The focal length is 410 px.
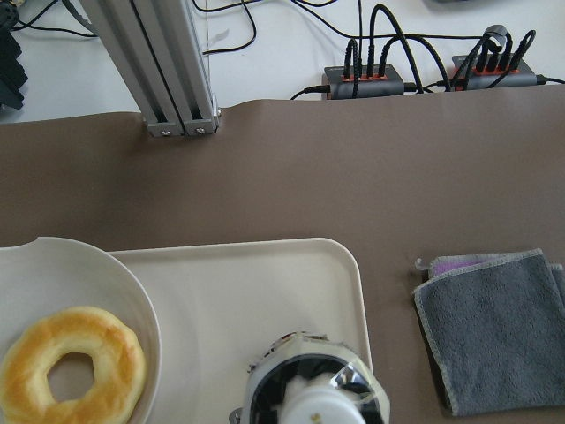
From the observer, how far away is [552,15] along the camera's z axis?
0.594 metres

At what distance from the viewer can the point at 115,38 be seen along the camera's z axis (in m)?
0.282

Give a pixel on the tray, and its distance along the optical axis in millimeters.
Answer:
(264, 300), 353 millimeters

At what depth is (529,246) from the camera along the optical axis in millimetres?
374

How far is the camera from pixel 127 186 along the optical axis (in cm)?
38.4

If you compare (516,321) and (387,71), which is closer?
(516,321)

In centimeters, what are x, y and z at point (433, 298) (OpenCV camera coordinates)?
(12.9, 7.5, 34.9)

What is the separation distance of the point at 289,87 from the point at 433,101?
0.647 feet

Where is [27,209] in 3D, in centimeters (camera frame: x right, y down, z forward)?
(-23.5, -0.1, 37.5)

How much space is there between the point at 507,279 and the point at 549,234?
0.068m

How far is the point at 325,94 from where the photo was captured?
52.7 centimetres

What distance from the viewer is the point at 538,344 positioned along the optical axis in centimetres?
33.8

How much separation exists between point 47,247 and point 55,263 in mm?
15

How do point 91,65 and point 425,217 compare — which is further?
point 91,65

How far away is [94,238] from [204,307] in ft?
0.393

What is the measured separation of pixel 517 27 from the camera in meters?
0.582

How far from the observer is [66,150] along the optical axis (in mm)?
394

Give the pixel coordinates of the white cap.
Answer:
[312,403]

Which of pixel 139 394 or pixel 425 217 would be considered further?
pixel 425 217
